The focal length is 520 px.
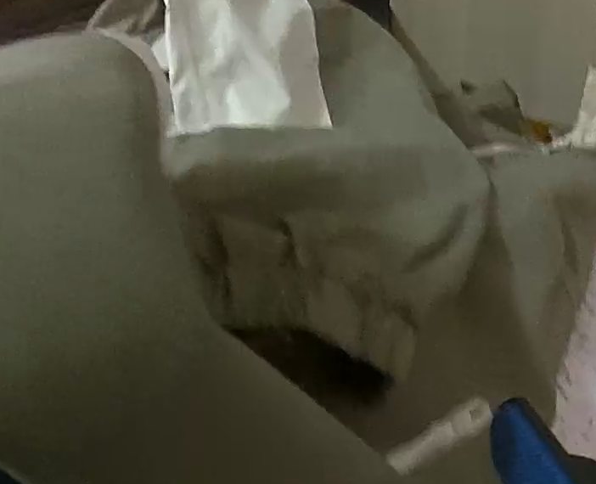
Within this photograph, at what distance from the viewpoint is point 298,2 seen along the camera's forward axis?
37.1cm

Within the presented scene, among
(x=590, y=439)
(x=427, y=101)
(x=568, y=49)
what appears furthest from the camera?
(x=568, y=49)

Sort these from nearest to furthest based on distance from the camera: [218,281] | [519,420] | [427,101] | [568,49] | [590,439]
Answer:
[519,420]
[218,281]
[590,439]
[427,101]
[568,49]

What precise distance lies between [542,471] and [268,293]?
0.110m

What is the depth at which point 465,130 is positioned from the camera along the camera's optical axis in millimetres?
411

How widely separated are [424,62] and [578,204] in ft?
7.999

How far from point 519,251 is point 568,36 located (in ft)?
8.308

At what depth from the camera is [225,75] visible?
1.148 feet

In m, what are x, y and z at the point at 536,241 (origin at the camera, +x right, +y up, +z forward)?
(0.119, 0.001, 0.240)

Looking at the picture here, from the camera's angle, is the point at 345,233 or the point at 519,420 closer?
the point at 519,420

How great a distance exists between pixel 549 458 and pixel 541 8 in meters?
2.660

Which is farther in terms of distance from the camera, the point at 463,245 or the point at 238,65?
the point at 238,65

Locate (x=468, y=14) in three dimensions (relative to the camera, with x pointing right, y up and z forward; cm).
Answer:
(84.7, 111.8, 231.1)

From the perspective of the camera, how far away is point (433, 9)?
92.61 inches

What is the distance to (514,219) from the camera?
0.243 metres

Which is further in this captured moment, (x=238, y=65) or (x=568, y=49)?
(x=568, y=49)

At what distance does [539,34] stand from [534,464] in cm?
266.7

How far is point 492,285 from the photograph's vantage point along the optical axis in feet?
0.746

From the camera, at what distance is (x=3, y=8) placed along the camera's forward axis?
2.322m

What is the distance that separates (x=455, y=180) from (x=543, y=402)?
11.4cm

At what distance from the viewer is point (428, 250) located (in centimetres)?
20.4

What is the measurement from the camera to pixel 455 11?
2.323 meters

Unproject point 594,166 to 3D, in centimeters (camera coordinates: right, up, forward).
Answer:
(20.6, 5.3, 31.7)
